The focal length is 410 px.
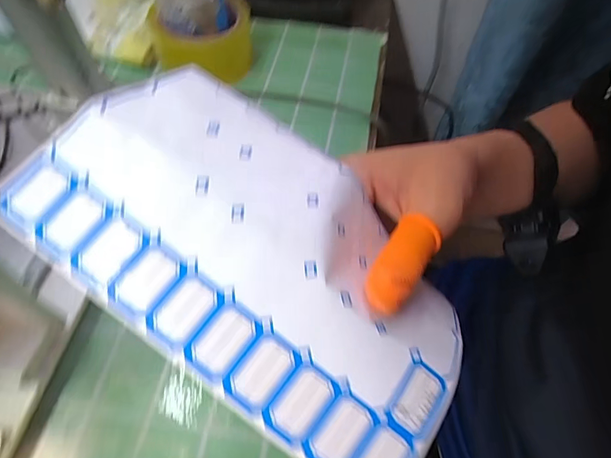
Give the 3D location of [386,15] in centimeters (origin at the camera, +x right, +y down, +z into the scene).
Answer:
(10.0, -26.1, 50.1)

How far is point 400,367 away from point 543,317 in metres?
0.186

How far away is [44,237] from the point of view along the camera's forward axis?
175mm

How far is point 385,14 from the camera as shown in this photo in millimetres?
501

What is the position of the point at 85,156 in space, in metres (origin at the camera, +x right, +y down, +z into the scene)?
(-0.091, -0.030, 0.181)

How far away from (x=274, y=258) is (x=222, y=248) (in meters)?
0.022

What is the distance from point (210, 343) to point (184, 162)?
0.253ft

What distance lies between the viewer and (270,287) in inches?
6.67

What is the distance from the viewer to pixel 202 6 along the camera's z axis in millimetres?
387

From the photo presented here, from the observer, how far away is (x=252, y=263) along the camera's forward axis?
172 mm

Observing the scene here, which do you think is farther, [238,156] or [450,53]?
[450,53]

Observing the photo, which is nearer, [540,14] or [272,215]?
[272,215]

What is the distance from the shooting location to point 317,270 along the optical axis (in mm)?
172

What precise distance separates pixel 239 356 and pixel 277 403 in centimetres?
2.3

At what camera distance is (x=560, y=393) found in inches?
10.92

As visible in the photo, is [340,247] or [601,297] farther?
[601,297]

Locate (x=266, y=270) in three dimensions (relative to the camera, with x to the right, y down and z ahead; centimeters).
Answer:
(-1.5, 1.7, 17.1)

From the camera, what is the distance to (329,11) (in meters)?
0.484

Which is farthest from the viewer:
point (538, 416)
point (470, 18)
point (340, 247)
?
point (470, 18)

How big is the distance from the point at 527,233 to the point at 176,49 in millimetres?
353

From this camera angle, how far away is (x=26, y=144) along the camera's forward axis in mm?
349

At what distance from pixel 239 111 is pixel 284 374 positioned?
0.128 meters

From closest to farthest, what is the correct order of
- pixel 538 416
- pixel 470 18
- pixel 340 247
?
pixel 340 247
pixel 538 416
pixel 470 18
